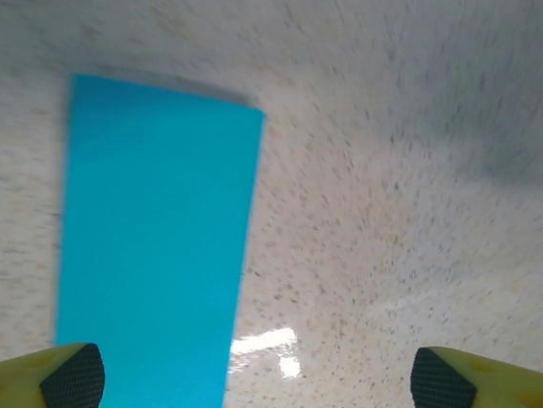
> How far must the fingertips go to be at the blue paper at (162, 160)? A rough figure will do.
13 cm
